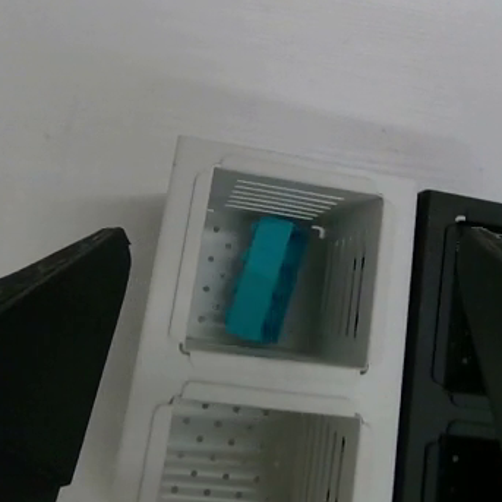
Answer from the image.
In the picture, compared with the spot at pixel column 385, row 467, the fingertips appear higher.
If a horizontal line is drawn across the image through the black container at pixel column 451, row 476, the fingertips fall above it.
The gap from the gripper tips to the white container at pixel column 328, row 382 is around 104mm.
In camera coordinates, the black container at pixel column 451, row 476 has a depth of 234mm.
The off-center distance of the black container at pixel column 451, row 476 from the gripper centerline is 64mm to the right.
